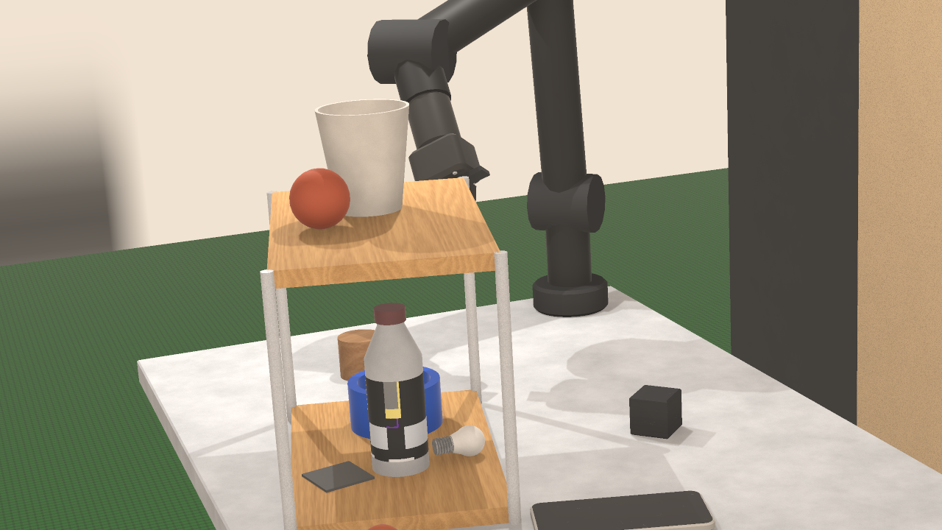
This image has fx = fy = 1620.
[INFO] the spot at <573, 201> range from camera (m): 2.02
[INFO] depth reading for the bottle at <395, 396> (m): 1.52
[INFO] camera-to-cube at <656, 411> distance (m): 1.63
